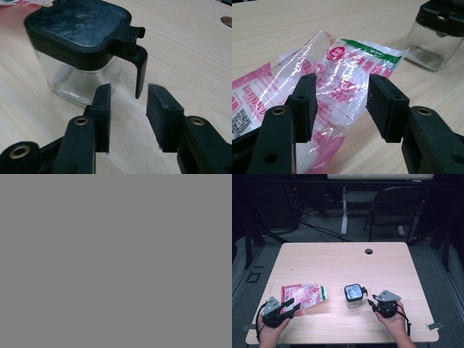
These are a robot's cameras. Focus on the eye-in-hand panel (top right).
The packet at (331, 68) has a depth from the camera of 0.191 metres.
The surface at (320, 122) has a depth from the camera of 0.155 metres.
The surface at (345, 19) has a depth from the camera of 0.385 metres.
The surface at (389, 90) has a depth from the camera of 0.088 metres.
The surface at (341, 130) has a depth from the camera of 0.154 metres.
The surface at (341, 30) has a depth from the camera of 0.344 metres.
